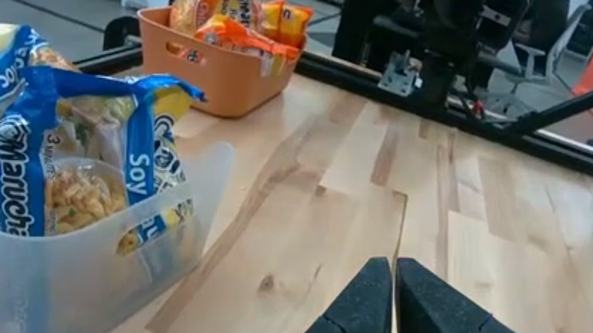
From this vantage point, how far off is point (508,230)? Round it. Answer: Roughly 42 centimetres.
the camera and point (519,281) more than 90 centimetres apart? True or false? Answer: False.
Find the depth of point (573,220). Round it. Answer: Its depth is about 47 centimetres.
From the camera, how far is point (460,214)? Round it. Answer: It's 42 centimetres away.
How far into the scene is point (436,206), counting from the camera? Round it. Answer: I'd say 43 centimetres.
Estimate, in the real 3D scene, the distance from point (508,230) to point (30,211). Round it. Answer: It's about 38 centimetres.
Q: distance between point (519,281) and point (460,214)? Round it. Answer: The distance is about 9 centimetres.
